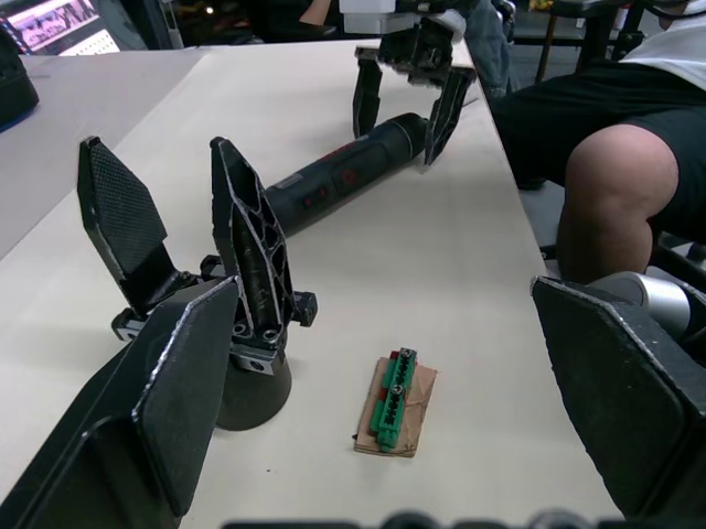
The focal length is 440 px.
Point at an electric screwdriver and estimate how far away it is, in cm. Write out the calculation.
Location: (320, 186)
Edges: (339, 148), (362, 188)
Apparent size = √((362 − 339)² + (188 − 148)²) = 46 px
Physical size ≈ 3.6 cm
Distance from the camera = focal length × physical size / apparent size = 440 × 3.6 / 46 = 34.4 cm
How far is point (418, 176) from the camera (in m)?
0.373
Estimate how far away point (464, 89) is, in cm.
34.1
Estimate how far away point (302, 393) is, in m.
0.228
